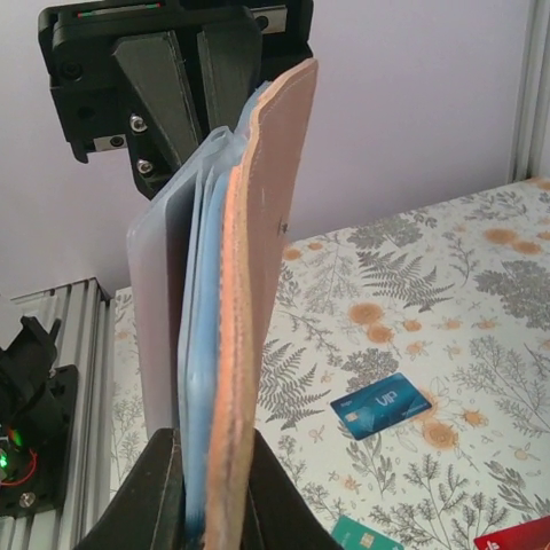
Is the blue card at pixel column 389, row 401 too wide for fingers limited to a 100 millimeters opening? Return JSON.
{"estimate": false}
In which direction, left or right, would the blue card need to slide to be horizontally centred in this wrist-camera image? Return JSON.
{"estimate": "left"}
